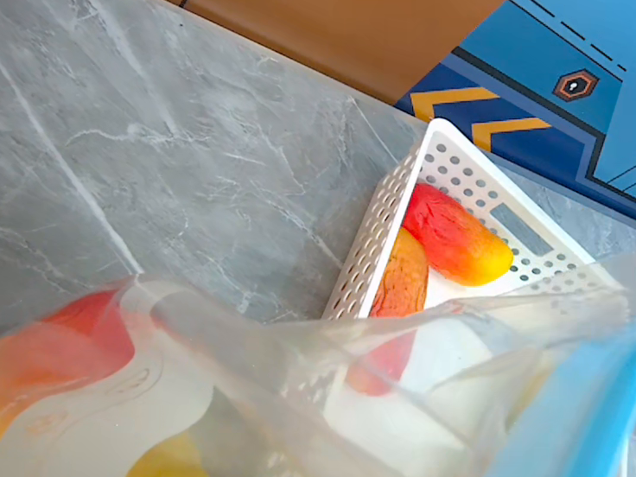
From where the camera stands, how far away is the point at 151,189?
0.40 meters

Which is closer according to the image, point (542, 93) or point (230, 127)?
point (230, 127)

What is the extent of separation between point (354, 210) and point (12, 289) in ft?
0.74

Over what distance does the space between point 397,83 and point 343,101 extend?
7.1cm

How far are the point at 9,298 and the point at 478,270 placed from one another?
306 mm

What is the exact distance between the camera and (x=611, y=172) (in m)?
0.67

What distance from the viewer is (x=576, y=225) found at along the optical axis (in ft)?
2.11

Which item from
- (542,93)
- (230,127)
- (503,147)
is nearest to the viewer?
(230,127)

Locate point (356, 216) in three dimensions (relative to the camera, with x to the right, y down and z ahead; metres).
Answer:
(0.035, -0.017, 0.477)

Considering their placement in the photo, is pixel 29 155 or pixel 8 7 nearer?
pixel 29 155

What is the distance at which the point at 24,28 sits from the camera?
0.40 metres

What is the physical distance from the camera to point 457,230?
457 mm

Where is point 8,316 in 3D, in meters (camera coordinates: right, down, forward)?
(-0.145, 0.036, 0.342)

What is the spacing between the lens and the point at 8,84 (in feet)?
1.27

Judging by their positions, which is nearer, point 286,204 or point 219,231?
point 219,231

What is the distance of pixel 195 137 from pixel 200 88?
0.04 metres

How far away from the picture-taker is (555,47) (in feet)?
1.64

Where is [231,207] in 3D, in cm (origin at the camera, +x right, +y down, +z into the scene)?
(-5.3, -2.0, 42.4)

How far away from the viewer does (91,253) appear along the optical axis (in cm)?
37.2

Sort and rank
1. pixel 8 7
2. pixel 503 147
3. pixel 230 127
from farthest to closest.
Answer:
1. pixel 503 147
2. pixel 230 127
3. pixel 8 7

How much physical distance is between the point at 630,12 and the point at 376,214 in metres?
0.28

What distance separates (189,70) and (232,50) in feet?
0.14

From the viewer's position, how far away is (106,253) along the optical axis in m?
0.38
